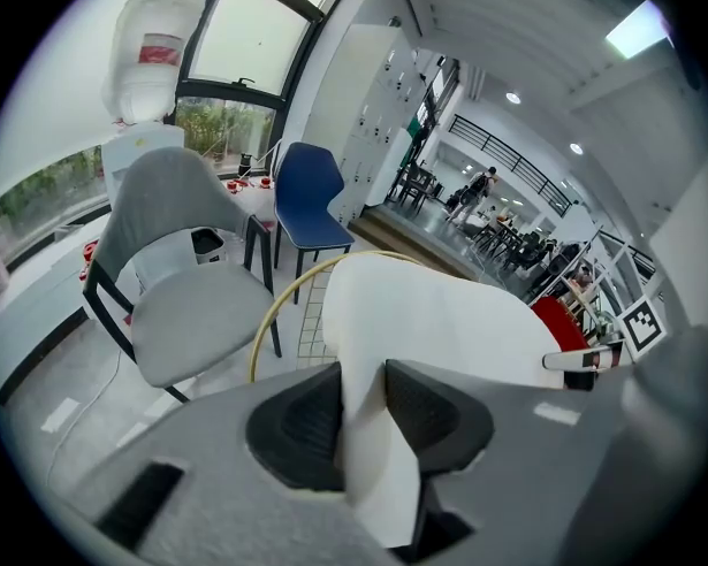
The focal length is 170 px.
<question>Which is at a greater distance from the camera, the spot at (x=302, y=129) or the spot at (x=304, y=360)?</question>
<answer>I'd go with the spot at (x=302, y=129).</answer>
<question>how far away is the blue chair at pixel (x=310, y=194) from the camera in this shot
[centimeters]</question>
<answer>The depth is 97.7 cm.</answer>
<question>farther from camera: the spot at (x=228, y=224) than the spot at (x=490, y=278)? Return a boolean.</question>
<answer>false</answer>
